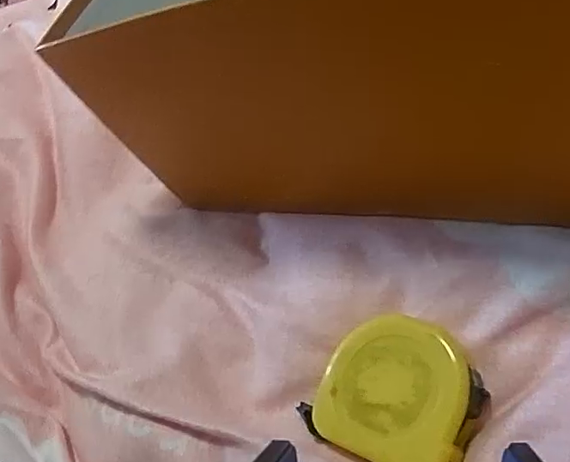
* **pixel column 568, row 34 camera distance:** 14 centimetres
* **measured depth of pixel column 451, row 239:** 23 centimetres
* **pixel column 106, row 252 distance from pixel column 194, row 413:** 11 centimetres
